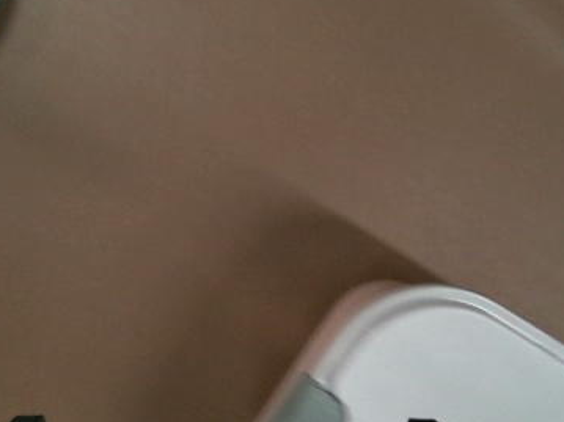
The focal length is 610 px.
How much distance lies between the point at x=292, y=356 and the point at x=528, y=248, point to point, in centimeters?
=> 20.0
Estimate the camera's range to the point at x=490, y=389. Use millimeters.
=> 322
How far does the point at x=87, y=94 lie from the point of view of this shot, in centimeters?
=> 44.5
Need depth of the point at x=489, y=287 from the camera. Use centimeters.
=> 47.4
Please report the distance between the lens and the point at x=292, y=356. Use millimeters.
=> 473
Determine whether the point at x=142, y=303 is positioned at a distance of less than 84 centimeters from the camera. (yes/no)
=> yes
